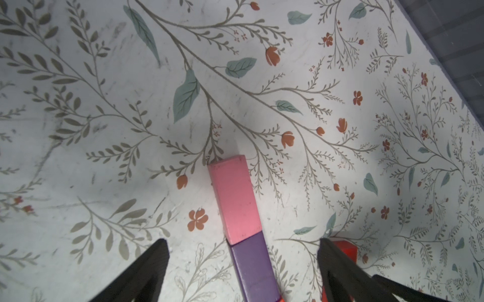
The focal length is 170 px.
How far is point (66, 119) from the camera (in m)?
0.105
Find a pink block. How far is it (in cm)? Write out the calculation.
Pixel: (229, 171)
Opposite edges: (218, 204), (254, 195)
Size in the image = sqrt((254 - 218)**2 + (204 - 195)**2) = 37 px
Real size ~ 2.9 cm
Depth = focal length * real size / size in the image = 170 * 2.9 / 37 = 13.3 cm
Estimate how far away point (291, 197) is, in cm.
16.5
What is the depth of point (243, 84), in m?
0.147
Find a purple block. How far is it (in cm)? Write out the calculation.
Pixel: (252, 265)
Opposite edges: (237, 275), (271, 265)
Size in the image = sqrt((271 - 237)**2 + (275 - 265)**2) = 35 px
Real size ~ 2.9 cm
Depth = focal length * real size / size in the image = 170 * 2.9 / 35 = 14.1 cm
